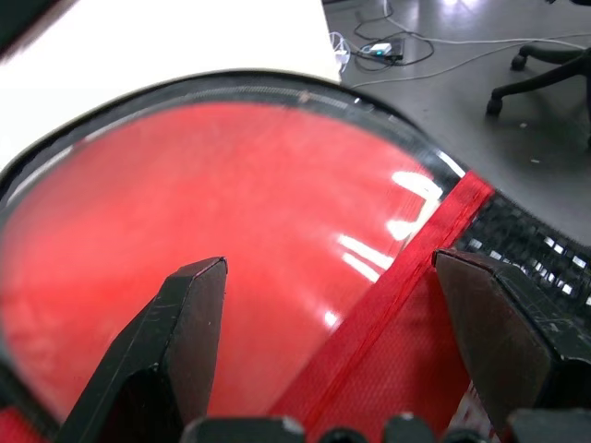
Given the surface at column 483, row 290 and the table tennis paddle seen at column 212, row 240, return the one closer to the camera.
surface at column 483, row 290
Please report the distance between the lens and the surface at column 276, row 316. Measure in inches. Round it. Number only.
4
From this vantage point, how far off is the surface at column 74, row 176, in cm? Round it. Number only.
16
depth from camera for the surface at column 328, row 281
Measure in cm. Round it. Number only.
12
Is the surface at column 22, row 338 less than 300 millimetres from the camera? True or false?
true
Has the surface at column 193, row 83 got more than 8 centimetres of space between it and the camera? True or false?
true
